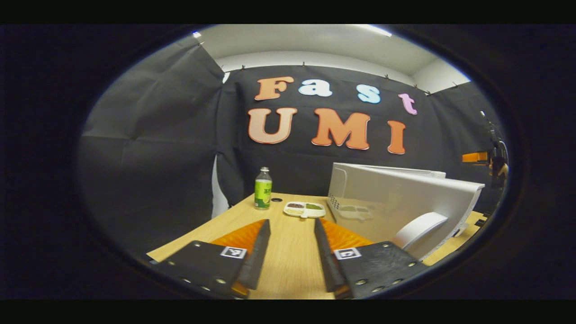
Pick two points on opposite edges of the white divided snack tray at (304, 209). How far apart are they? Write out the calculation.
Real span ≈ 17.4 cm
Edge pixels: (283, 208), (325, 212)
Apparent span = √((325 − 283)² + (212 − 208)²) = 42 px
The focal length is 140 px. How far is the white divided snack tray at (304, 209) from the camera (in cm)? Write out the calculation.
Depth = focal length × real span / apparent span = 140 × 17.4 / 42 = 58.0 cm
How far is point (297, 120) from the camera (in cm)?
89.0
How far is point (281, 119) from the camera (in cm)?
90.4
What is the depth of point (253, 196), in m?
0.71
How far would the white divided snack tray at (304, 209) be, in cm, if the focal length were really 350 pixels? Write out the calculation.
Depth = focal length × real span / apparent span = 350 × 17.4 / 42 = 145.0 cm
